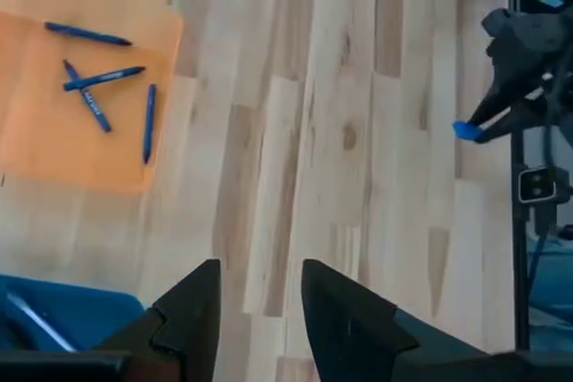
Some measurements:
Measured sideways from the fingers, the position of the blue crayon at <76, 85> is 6.8 in left.
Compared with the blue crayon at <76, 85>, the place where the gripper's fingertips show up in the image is lower.
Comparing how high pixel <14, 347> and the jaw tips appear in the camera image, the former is lower.
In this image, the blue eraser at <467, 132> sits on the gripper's right.
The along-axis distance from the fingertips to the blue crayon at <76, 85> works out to 12.2 in.
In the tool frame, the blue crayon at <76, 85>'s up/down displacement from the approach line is 1.9 in up.
